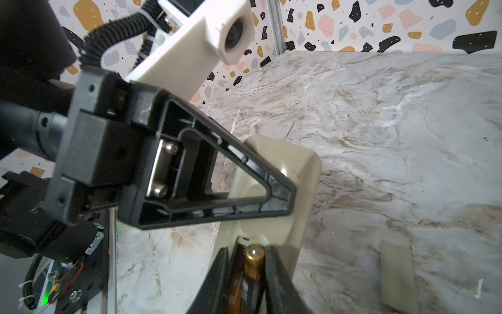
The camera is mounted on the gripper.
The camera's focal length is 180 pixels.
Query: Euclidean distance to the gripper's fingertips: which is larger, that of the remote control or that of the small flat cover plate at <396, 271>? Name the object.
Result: the small flat cover plate
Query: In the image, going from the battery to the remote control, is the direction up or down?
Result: up
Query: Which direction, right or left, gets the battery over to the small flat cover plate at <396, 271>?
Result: right
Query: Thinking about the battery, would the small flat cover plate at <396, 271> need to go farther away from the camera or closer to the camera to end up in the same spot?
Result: closer
